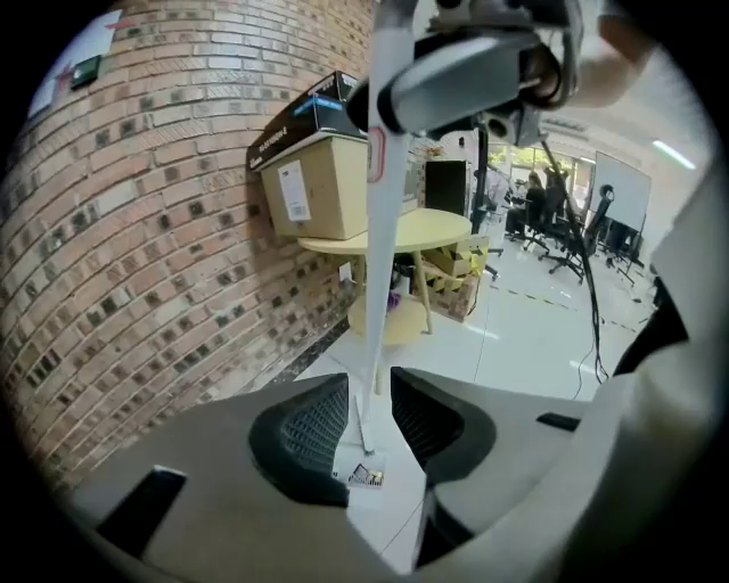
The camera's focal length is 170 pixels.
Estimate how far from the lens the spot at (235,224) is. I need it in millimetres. roughly 461 millimetres
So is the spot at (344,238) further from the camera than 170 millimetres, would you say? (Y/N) Y
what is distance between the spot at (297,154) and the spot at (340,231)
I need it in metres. roughly 0.220 metres
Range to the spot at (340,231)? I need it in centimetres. roughly 39.1 centimetres
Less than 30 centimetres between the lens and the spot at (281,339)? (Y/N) N
